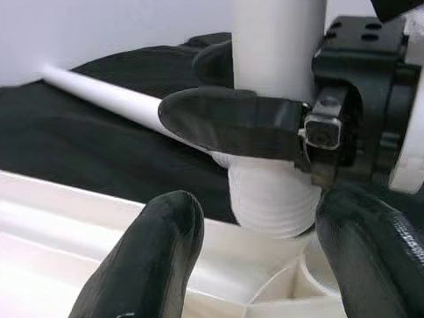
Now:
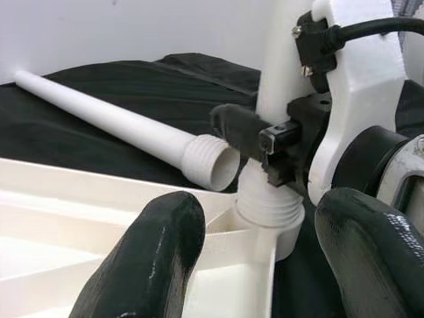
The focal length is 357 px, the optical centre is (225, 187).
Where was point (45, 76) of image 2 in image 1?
[72, 70]
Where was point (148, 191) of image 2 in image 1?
hidden
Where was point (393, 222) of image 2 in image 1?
on the gripper
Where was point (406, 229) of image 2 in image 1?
on the gripper
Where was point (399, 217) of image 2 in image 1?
on the gripper
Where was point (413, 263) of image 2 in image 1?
on the gripper
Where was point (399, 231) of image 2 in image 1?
on the gripper
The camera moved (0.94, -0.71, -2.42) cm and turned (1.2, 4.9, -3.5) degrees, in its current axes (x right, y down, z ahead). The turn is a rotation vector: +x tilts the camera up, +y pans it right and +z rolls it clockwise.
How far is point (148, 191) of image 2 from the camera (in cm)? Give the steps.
Match in image 1: hidden, so can't triangulate
Estimated depth: about 28.9 cm
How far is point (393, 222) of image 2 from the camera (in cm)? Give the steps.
Match in image 1: it moves with the camera, so can't triangulate
Estimated depth: about 7.2 cm
